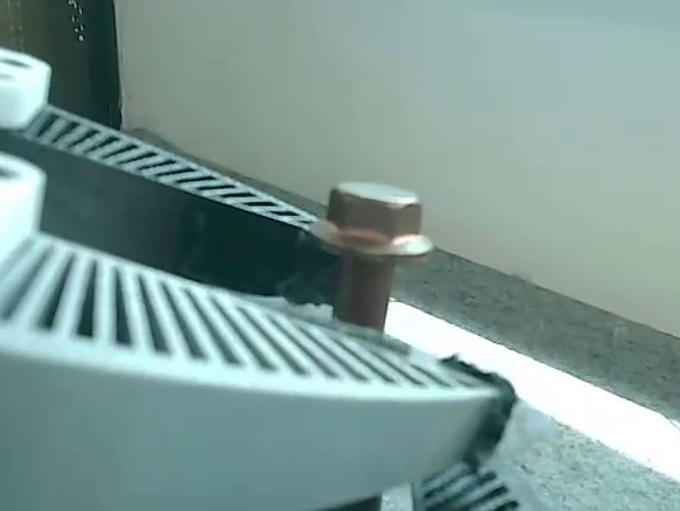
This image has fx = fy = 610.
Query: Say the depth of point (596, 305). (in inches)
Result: It's about 18.9 in away.
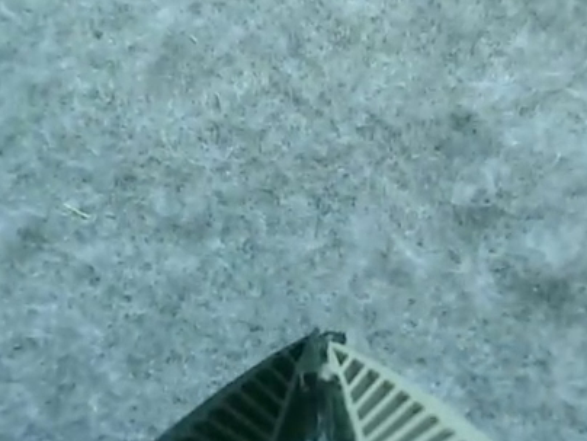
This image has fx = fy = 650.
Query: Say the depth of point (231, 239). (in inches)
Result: It's about 5.7 in away.
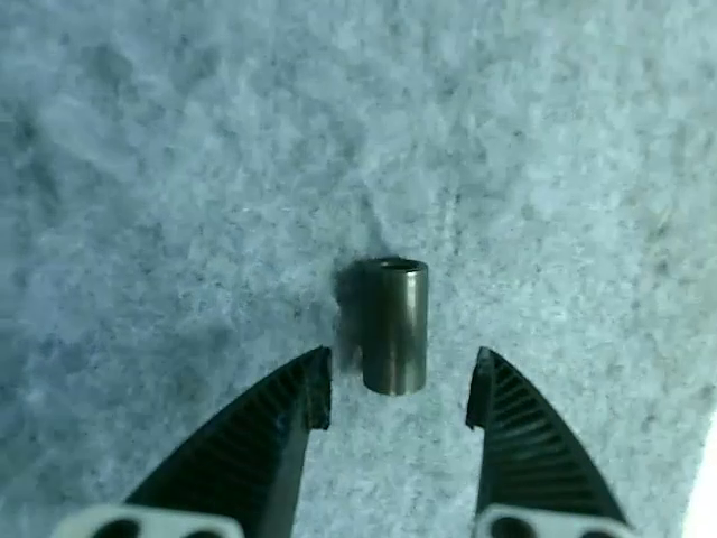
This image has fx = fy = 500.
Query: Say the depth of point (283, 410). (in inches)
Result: It's about 4.1 in away.
